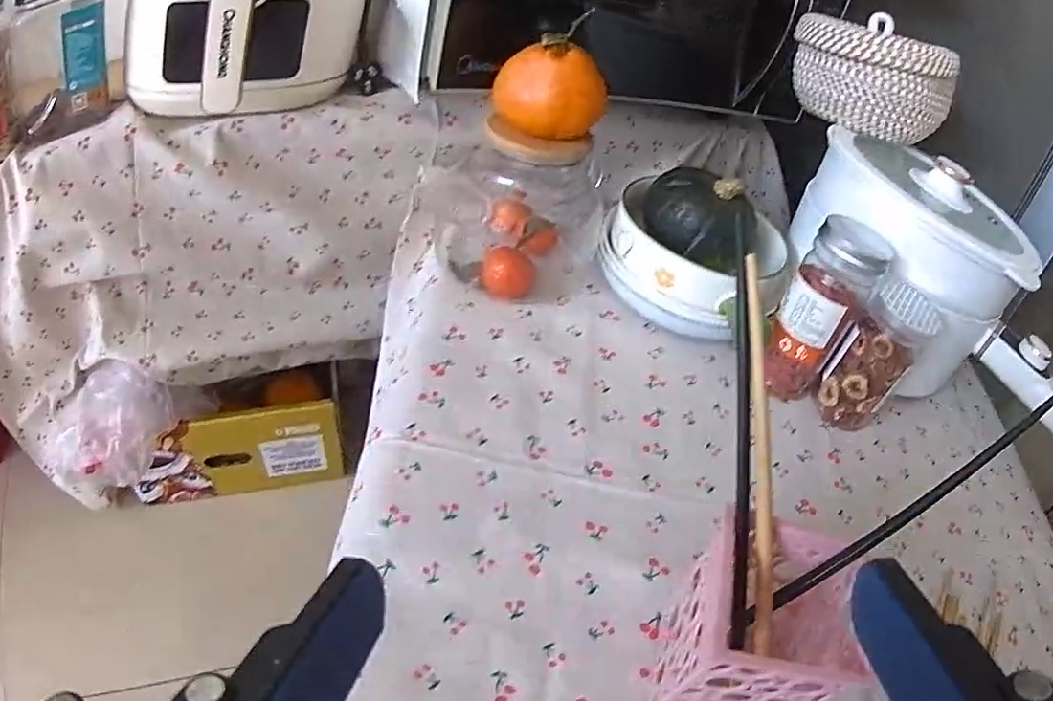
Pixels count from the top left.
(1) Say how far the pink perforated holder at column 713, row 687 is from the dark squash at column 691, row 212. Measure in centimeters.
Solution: 34.2 cm
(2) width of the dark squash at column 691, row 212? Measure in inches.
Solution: 3.7 in
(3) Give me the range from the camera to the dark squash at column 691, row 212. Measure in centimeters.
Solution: 43.9 cm
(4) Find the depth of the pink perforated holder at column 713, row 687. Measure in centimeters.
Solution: 23.1 cm
